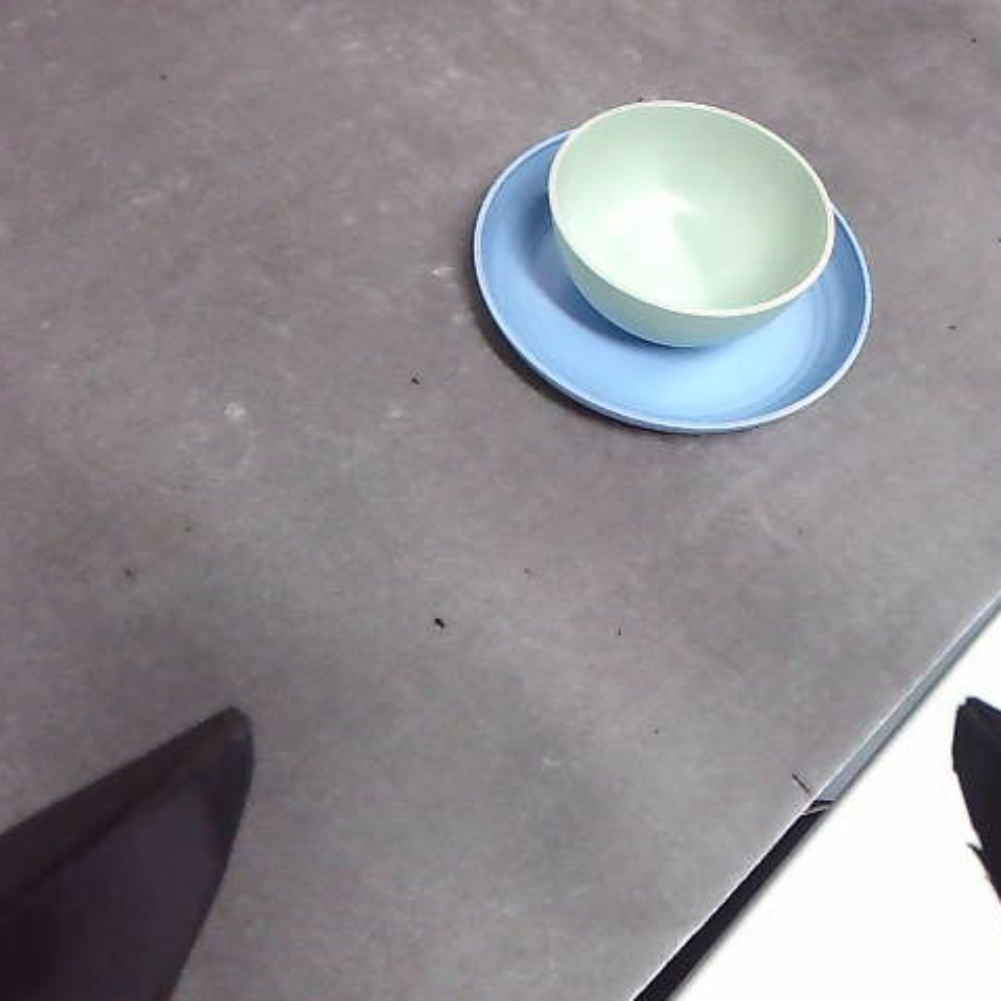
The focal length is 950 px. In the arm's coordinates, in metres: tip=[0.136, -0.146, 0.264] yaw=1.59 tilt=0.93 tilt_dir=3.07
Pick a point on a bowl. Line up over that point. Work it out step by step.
Bowl: at (688, 220)
Where the gripper would land: (535, 971)
Offset right in the image ≈ 0.070 m
Offset up in the image ≈ 0.363 m
Image right, in the arm's axes = (cos(yaw), sin(yaw)) = (cos(1.59), sin(1.59)) = (-0.019, 1.000)
Image up, in the arm's axes = (-sin(yaw), cos(yaw)) = (-1.000, -0.019)
Move = offset right × image right + offset up × image up = 0.070 × (-0.019, 1.000) + 0.363 × (-1.000, -0.019) = (-0.364, 0.063) m
Goal = tip + move = (0.136, -0.146) + (-0.364, 0.063) = (-0.228, -0.083) m
Length of the move = √((-0.364)² + 0.063²) = 0.369 m
Lined up before the move (within 0.02 m)? 0.369 ≥ 0.02, so no
